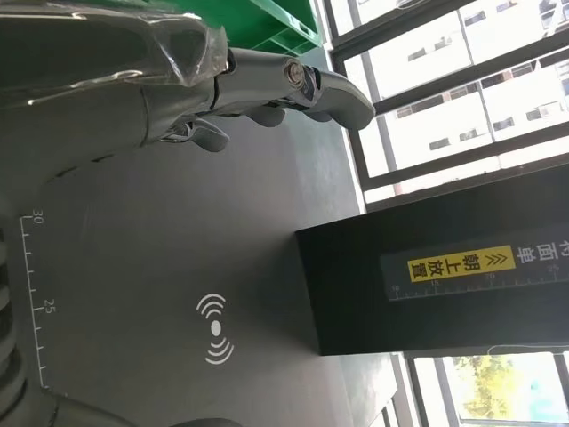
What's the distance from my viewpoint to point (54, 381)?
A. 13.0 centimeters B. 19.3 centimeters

B

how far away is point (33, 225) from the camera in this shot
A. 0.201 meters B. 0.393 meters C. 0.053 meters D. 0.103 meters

A

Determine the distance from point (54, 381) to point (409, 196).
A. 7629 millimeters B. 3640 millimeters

B

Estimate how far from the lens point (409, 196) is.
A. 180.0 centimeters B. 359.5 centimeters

B

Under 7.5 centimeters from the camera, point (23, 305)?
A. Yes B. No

B

